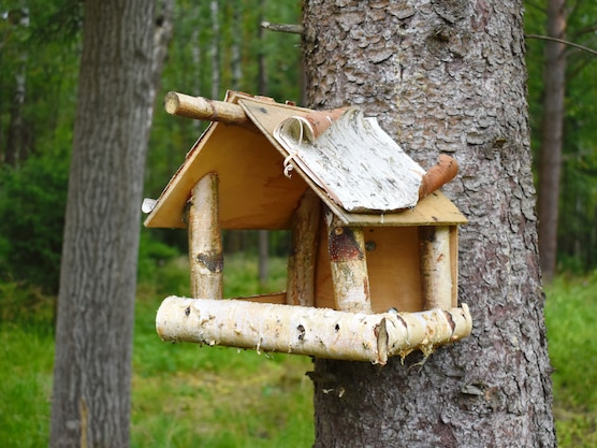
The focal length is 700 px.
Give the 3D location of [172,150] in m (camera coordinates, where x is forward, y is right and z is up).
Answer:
(23.37, -4.21, 2.44)

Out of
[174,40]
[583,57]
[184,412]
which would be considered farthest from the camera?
[174,40]

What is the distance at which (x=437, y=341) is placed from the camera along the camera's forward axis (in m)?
1.63

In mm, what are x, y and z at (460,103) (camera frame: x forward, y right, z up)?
(1865, 430, 320)

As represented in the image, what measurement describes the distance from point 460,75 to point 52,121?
50.5 feet

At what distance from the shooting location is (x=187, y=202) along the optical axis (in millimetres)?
1890

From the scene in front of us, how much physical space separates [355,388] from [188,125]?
2129cm

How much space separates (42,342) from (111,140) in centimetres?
368

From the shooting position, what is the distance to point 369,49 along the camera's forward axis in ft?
6.24

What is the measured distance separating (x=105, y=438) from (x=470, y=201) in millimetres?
3456

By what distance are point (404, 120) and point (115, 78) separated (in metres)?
3.07

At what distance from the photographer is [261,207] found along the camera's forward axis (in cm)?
209

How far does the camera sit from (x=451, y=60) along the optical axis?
6.12 feet

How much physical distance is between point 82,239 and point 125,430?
128 centimetres

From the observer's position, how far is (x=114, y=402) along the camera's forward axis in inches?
179

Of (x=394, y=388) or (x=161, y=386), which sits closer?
(x=394, y=388)

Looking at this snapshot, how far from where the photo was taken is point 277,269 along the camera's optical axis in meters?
16.7

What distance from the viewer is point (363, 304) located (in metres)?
1.59

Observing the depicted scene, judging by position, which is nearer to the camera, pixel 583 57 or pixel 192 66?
pixel 583 57

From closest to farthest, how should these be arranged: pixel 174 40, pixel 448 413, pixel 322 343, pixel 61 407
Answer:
pixel 322 343, pixel 448 413, pixel 61 407, pixel 174 40

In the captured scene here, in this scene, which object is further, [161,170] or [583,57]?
[161,170]

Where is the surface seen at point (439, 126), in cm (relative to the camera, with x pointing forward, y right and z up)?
(186, 37, 26)

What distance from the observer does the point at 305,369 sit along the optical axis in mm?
7024
